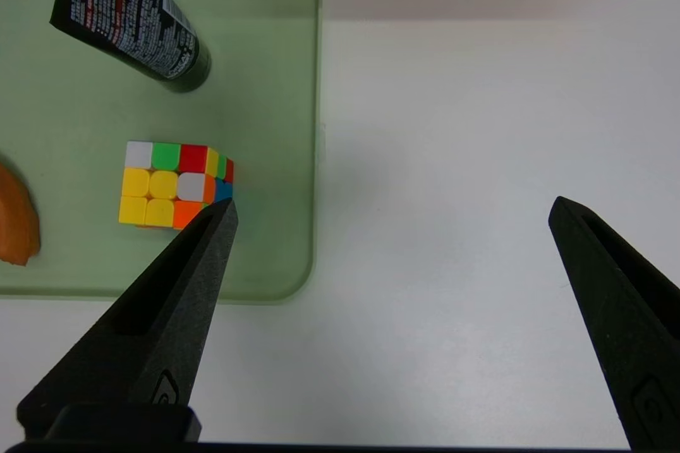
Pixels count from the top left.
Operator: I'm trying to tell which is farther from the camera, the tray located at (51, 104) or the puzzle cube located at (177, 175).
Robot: tray
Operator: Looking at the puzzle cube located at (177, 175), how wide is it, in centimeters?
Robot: 7.2
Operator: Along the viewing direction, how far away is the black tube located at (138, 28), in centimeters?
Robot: 24.6
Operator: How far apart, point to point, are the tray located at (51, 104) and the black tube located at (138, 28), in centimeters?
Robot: 14.2
